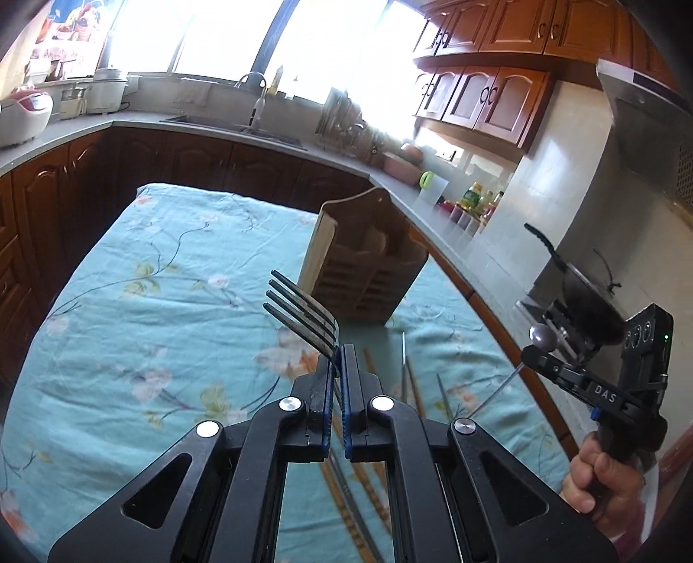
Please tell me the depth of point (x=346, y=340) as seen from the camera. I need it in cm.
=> 35 cm from the camera.
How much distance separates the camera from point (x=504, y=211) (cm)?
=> That's 89 cm.
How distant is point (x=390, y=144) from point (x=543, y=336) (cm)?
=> approx 179 cm
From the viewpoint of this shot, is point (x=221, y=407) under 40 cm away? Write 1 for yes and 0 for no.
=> 1
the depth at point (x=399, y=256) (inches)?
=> It's about 15 in away.
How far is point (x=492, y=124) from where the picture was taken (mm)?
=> Point (x=492, y=124) sits about 883 mm away.
